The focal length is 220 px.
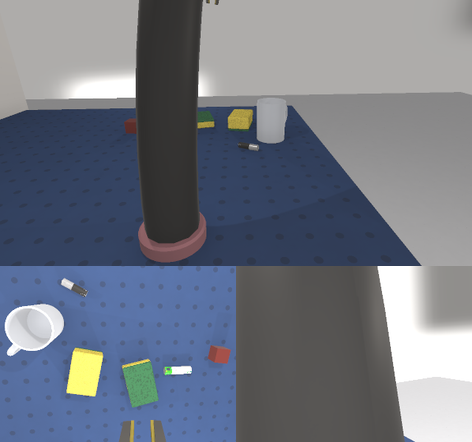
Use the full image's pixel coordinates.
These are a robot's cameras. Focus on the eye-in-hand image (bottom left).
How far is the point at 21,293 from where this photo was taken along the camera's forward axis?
0.457 m

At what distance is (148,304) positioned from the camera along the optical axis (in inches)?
18.77

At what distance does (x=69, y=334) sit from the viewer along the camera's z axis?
0.482 metres

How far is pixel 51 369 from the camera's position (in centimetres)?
49.8

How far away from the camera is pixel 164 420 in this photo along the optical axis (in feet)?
1.812

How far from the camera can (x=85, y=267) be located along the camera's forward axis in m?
0.451

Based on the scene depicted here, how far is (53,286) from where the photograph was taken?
456 millimetres

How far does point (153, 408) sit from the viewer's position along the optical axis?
0.541 metres
